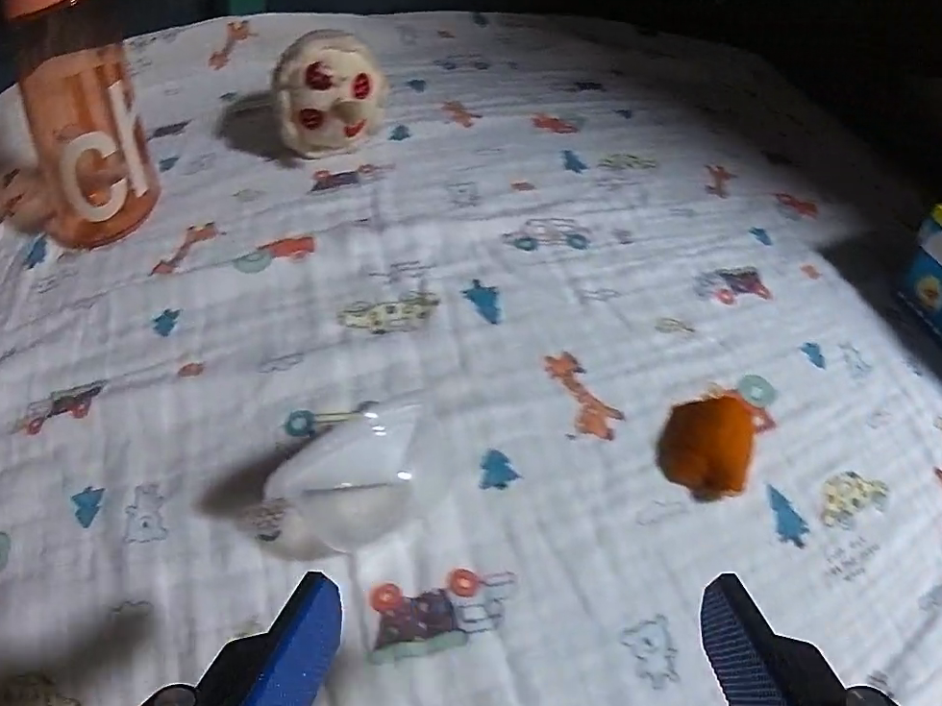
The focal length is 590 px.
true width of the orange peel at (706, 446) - 42 millimeters
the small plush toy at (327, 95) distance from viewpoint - 312 millimeters
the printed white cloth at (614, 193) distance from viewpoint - 372 millimeters
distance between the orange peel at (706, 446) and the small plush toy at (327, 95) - 300 millimeters
